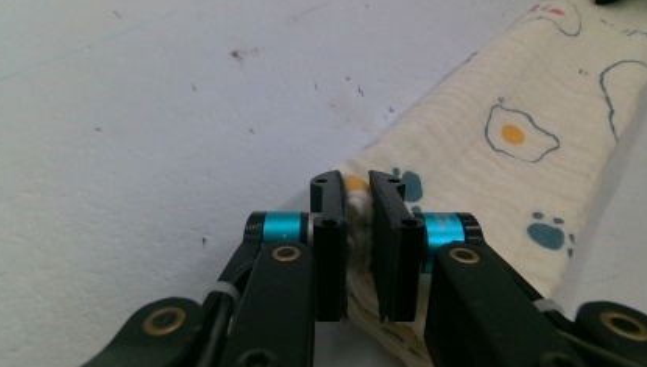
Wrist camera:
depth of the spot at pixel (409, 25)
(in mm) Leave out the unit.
191
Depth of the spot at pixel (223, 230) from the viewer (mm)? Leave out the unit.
113
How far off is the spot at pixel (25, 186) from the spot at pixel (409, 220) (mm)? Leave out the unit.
120
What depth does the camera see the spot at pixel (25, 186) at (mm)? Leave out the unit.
108
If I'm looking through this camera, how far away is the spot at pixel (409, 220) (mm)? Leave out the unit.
77
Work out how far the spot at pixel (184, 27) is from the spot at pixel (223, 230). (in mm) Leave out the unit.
105
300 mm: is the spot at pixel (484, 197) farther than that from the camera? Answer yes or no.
no
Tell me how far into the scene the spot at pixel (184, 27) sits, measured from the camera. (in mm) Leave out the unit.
158
